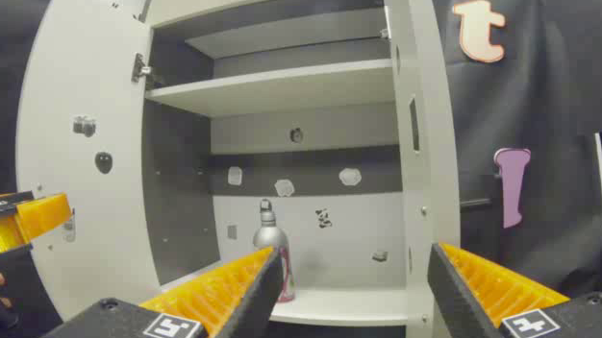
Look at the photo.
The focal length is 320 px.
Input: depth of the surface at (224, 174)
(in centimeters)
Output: 76.9 cm
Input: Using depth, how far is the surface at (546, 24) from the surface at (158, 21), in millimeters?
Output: 1219 mm
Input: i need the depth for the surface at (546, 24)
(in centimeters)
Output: 71.4 cm
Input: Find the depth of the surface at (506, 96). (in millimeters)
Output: 795 mm
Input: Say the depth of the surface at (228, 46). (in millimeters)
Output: 702 mm
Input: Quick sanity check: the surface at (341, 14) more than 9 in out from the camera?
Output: yes
